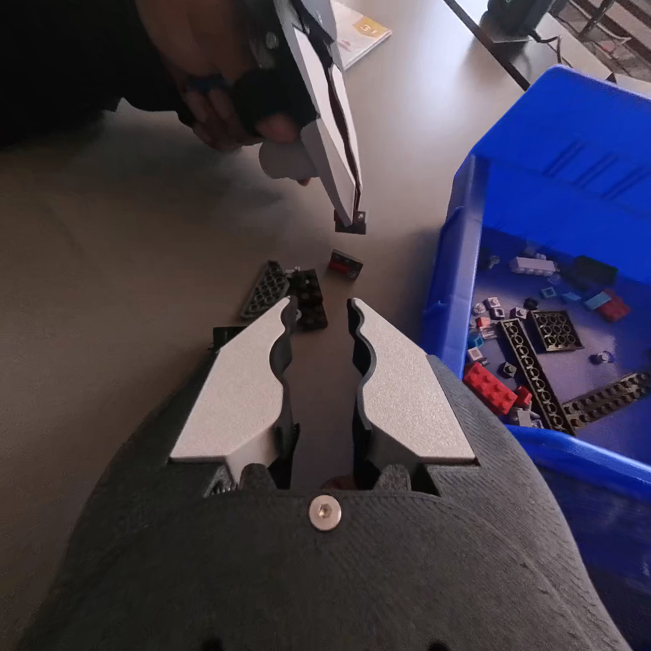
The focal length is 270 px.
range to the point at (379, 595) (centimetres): 4.1
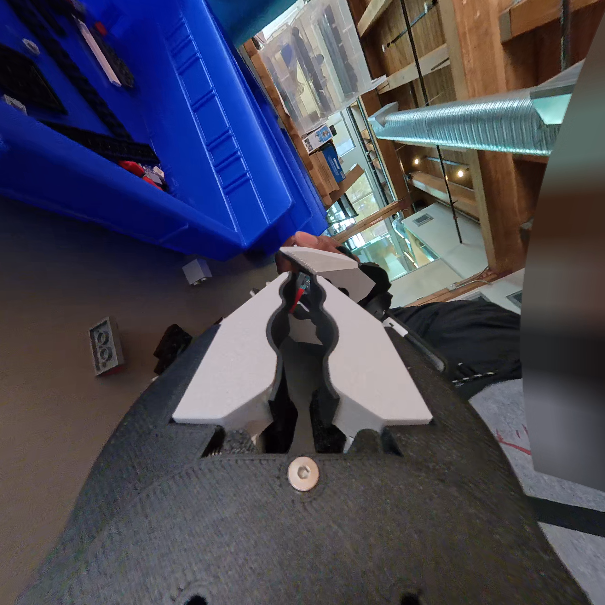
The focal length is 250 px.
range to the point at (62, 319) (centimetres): 11.7
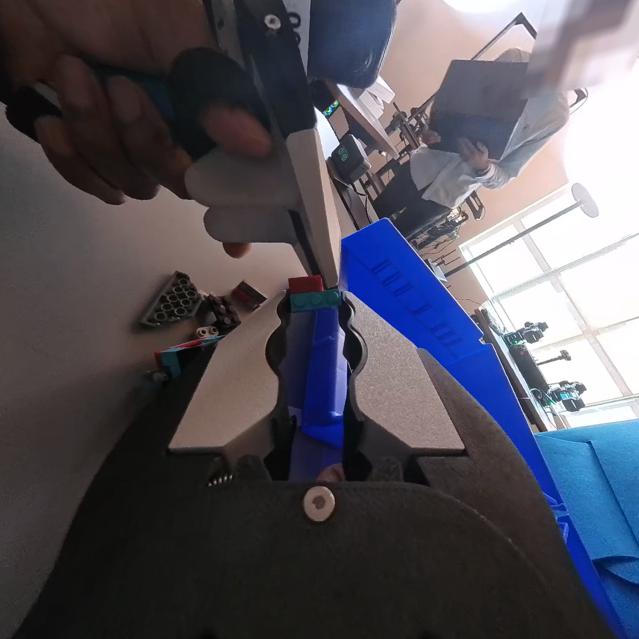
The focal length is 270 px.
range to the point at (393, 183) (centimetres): 190.1
